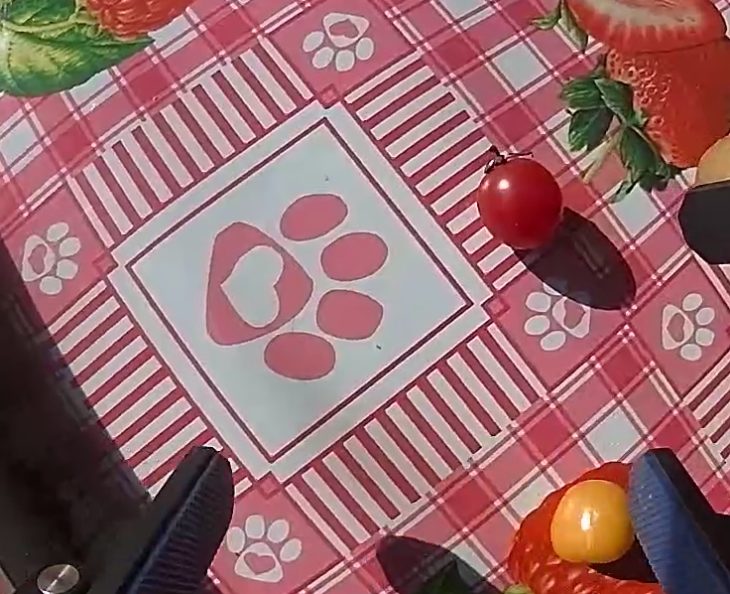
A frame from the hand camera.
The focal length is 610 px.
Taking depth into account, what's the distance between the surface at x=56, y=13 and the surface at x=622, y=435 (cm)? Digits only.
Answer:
20.4
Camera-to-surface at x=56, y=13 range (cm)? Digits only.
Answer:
15.5
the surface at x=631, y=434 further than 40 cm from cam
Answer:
nope
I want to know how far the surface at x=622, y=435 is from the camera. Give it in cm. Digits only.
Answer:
15.0
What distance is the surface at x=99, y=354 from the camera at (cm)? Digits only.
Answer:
14.7
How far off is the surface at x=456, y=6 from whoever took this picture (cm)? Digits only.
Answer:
16.0
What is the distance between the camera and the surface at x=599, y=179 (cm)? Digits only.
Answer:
15.7
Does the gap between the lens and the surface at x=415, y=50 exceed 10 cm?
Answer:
yep
